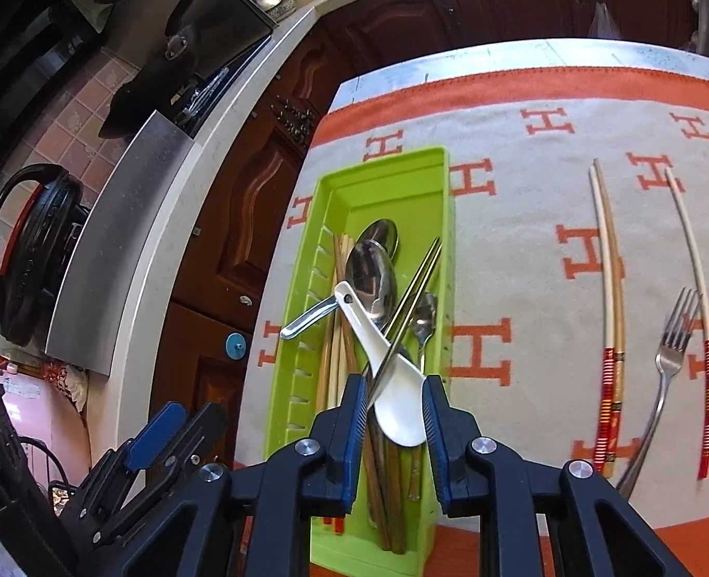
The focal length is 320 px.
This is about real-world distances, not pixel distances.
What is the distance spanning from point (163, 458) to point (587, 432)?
235mm

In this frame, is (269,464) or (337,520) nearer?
(269,464)

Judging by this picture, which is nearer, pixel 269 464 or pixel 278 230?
pixel 269 464

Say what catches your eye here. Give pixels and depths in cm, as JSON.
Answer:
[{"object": "fork", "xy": [665, 368], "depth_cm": 12.3}, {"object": "white ceramic spoon", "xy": [394, 399], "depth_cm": 19.5}, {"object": "green utensil tray", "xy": [327, 196], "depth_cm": 28.1}]

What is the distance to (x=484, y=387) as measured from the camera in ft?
0.607

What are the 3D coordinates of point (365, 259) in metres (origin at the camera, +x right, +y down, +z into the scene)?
(0.008, -0.021, 0.233)

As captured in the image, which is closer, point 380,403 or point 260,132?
point 380,403

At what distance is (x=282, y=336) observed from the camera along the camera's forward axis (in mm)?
219

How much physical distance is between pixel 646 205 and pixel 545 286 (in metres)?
0.117

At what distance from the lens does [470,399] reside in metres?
0.186

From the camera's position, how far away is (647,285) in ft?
0.483

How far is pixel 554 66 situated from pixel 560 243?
0.863 feet

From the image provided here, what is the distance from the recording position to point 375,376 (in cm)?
20.6

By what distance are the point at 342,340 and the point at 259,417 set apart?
11.3 centimetres

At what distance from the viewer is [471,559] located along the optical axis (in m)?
0.138

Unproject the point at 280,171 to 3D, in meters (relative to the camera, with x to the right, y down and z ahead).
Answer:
(-0.137, -0.210, 0.541)

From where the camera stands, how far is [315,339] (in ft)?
0.813

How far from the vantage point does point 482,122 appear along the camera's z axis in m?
0.273
